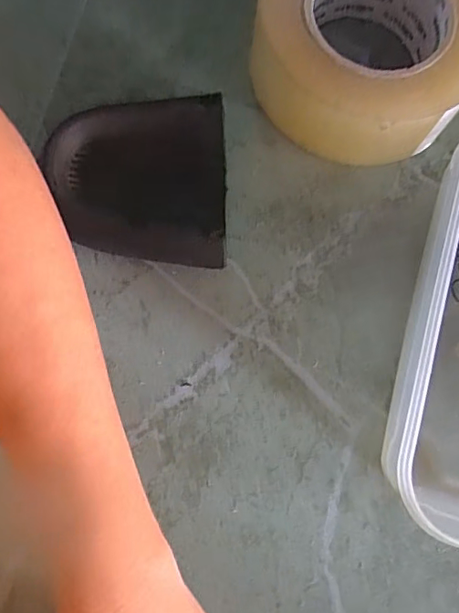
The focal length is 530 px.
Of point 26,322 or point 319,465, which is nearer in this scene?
point 26,322

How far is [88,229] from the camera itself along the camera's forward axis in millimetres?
297

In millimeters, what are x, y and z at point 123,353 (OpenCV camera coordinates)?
(-61, 27, 303)

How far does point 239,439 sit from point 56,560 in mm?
132

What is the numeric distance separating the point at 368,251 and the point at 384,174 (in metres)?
0.05

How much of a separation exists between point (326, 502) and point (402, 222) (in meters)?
0.17

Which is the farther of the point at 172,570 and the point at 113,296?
the point at 113,296

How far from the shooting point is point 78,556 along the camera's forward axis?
0.600ft

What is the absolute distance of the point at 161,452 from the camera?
0.29m

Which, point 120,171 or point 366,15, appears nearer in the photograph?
point 120,171

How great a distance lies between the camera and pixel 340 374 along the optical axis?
30.8 centimetres

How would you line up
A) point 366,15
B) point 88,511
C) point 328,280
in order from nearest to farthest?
point 88,511 < point 328,280 < point 366,15

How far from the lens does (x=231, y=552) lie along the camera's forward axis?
28.1cm

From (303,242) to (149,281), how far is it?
3.78 inches

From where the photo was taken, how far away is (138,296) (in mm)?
311

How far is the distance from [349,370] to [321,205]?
10.4 cm

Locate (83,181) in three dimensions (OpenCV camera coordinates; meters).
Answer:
(-0.085, -0.073, 0.312)

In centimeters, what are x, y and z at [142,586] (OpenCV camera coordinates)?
(-3.1, 10.1, 18.8)

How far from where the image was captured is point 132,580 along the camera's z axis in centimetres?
18.7

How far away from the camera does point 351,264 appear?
327 mm

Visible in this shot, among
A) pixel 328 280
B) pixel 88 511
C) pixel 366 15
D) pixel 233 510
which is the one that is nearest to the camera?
pixel 88 511

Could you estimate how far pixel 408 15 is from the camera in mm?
358

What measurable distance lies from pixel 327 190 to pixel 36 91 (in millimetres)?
205
